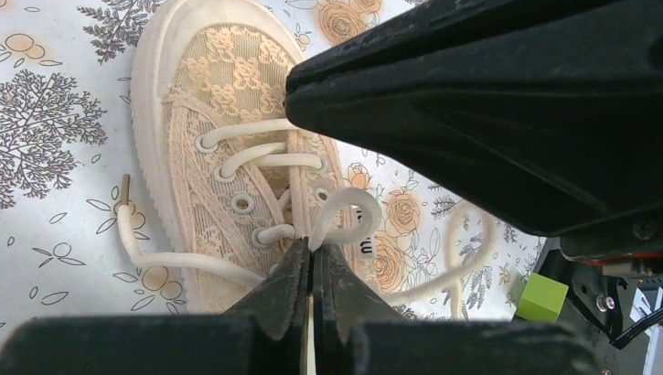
Report the point-to-point distance between pixel (130,286) and pixel (28,116).
A) 4.3 centimeters B) 6.4 centimeters C) 9.4 centimeters
Answer:
C) 9.4 centimeters
distance from camera to pixel (358,298)?
A) 8.8 centimeters B) 5.0 centimeters
Answer:
A) 8.8 centimeters
distance camera pixel (420,113)
A) 8.7 centimeters B) 17.6 centimeters
Answer:
A) 8.7 centimeters
closer one? pixel (129,78) / pixel (537,367)
A) pixel (129,78) B) pixel (537,367)
Answer:
B) pixel (537,367)
Given pixel (541,211) and pixel (28,116), return the one closer to the camera.
A) pixel (28,116) B) pixel (541,211)
Answer:
B) pixel (541,211)
Need depth of pixel (130,286) from the camera.
A) 33.4 centimeters B) 18.0 centimeters
Answer:
B) 18.0 centimeters
